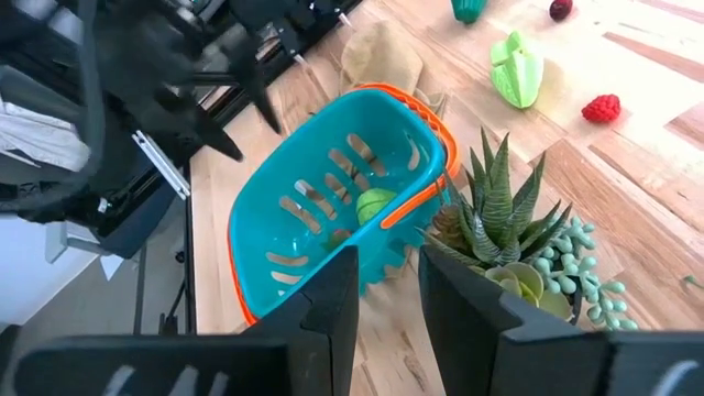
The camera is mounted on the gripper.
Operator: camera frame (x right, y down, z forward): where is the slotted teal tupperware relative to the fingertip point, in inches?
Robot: -3.9, 1.7, 11.6
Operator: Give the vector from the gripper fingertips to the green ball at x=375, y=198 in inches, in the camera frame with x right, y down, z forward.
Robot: 0.2, -0.8, 9.4
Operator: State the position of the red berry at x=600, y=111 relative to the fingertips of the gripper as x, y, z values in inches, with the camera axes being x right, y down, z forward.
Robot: 7.6, -3.6, 7.4
